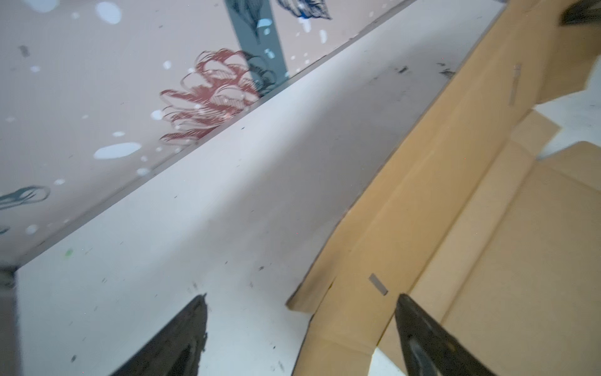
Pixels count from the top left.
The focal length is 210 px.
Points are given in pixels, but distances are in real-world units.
Question: How far from pixel (343, 78) is pixel (182, 324)? Reply in plain English.
Answer: Around 19.0 inches, point to point.

Question: Please tell me whether the paper box seen at (488, 228) or pixel (188, 117) is farther from the camera. Reply in plain English. If it isn't there, say 'N/A'.
Answer: Pixel (188, 117) is further.

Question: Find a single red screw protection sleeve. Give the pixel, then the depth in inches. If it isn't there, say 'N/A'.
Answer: N/A

Question: From the camera, how far is pixel (326, 65)? Reply in plain English.
Answer: Close to 19.1 inches.

